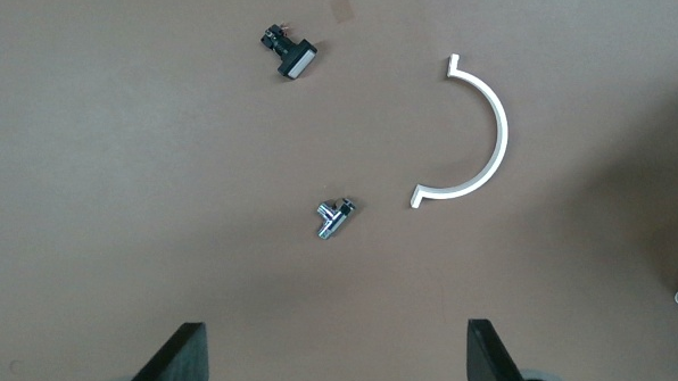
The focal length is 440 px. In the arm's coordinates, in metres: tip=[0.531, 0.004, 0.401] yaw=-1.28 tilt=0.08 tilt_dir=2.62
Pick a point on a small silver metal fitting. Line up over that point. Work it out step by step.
Small silver metal fitting: pixel (335, 218)
Going straight down, the gripper lands at: (378, 166)
Error right in the picture ≈ -0.056 m
Error up in the picture ≈ -0.064 m
Picture right, in the arm's axes = (cos(yaw), sin(yaw)) = (cos(-1.28), sin(-1.28)) = (0.287, -0.958)
Picture up, in the arm's axes = (-sin(yaw), cos(yaw)) = (0.958, 0.287)
Move = error right × picture right + error up × picture up = -0.056 × (0.287, -0.958) + (-0.064) × (0.958, 0.287) = (-0.077, 0.035) m
Goal = tip + move = (0.531, 0.004) + (-0.077, 0.035) = (0.454, 0.039) m
Distance to move = √((-0.077)² + 0.035²) = 0.085 m
Lined up to begin with (within 0.02 m)? 0.085 ≥ 0.02, so no
